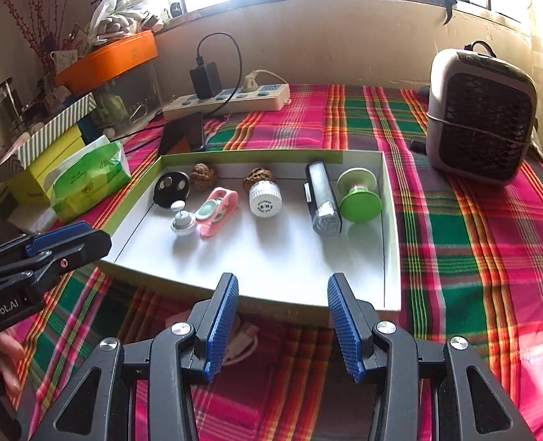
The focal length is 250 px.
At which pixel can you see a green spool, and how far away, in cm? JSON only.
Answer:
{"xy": [359, 197], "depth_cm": 17.9}

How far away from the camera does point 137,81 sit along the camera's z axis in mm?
486

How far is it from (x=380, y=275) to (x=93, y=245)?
192mm

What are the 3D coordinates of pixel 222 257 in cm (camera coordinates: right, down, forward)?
(-4.0, 3.0, 19.9)

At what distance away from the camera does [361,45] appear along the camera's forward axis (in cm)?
39.9

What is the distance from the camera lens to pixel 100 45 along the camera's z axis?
1.101ft

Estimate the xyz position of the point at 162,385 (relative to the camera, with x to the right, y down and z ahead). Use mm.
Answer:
(-30, 44, 52)

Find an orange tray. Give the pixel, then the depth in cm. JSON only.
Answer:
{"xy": [106, 60], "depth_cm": 35.7}

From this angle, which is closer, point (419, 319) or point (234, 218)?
point (419, 319)

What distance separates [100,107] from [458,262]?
27.32 inches

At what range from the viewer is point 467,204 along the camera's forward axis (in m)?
0.188

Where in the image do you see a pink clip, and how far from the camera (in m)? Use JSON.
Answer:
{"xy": [217, 212], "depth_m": 0.211}

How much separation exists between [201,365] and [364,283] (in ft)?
0.417

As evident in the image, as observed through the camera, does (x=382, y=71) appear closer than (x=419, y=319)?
No

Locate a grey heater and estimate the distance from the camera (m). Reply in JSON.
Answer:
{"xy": [480, 117], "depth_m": 0.157}

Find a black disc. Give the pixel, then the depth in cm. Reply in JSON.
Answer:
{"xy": [172, 188], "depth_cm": 24.8}

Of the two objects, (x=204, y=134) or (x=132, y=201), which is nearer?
(x=132, y=201)

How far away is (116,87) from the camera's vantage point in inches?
17.10

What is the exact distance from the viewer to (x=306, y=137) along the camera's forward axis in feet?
0.998

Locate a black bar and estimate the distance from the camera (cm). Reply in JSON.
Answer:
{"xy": [322, 197], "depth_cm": 18.9}

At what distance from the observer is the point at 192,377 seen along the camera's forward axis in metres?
0.065

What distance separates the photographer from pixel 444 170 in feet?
0.711

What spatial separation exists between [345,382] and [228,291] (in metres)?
0.089
